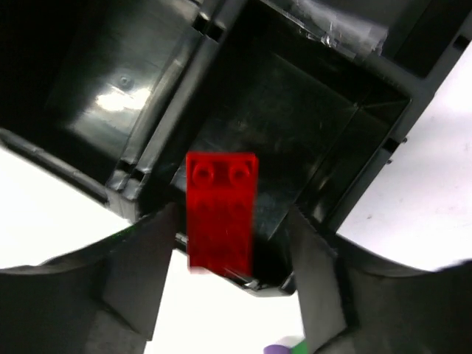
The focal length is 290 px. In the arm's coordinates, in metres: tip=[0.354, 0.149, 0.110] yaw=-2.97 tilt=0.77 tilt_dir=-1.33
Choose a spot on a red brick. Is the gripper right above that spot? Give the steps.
Red brick: at (222, 210)
Going straight down, the gripper lands at: (231, 211)
Offset right in the picture ≈ -0.004 m
Offset up in the picture ≈ 0.002 m
Picture right, in the arm's axes = (cos(yaw), sin(yaw)) = (cos(-2.97), sin(-2.97)) = (-0.985, -0.171)
Picture up, in the arm's axes = (-sin(yaw), cos(yaw)) = (0.171, -0.985)
Move = offset right × picture right + offset up × picture up = -0.004 × (-0.985, -0.171) + 0.002 × (0.171, -0.985) = (0.004, -0.001) m
New position = tip + move = (0.354, 0.149) + (0.004, -0.001) = (0.358, 0.148) m
Length of the move = √(0.004² + (-0.001)²) = 0.004 m
Lined up (within 0.02 m)? 0.004 < 0.02, so yes
